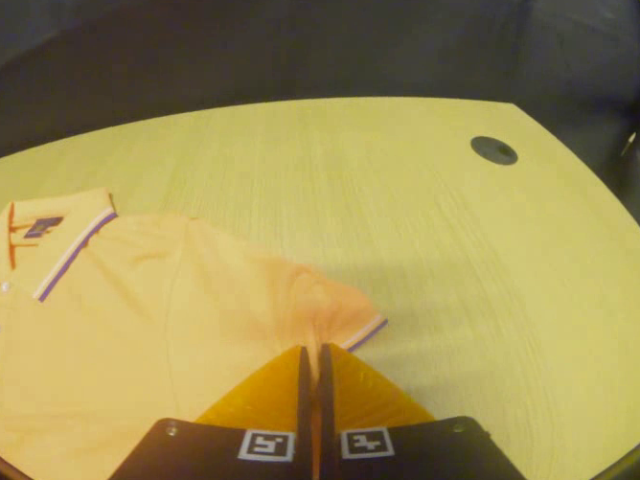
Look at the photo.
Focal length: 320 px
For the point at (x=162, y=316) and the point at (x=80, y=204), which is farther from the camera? The point at (x=80, y=204).
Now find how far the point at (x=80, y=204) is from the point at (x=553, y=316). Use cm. 38.2 centimetres.
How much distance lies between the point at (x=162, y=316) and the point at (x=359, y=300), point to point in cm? 11.7 centimetres.
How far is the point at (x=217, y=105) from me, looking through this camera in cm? 33.8 centimetres.
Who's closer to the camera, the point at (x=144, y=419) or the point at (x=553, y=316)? The point at (x=144, y=419).
